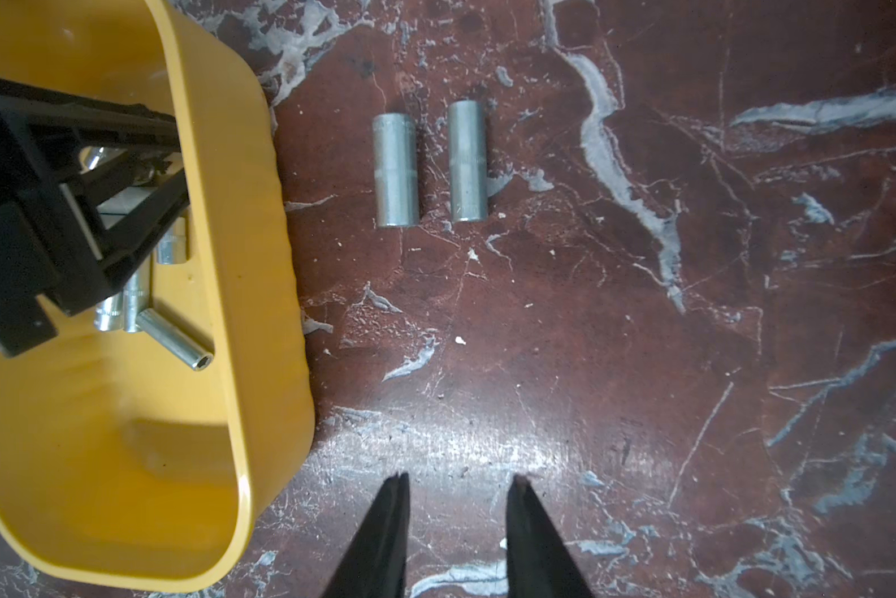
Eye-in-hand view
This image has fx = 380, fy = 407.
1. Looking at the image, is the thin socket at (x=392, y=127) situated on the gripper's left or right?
left
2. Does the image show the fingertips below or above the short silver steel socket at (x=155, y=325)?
below
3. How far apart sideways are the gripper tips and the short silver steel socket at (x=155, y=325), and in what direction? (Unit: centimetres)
left: 17.4
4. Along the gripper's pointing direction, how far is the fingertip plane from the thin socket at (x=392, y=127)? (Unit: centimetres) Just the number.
11.7
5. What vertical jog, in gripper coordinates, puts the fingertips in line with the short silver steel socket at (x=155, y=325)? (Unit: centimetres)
down: 3.2
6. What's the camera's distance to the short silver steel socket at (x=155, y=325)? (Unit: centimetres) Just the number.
21.9
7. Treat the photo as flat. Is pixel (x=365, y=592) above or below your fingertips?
below
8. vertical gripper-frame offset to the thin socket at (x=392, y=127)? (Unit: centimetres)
up: 6.8
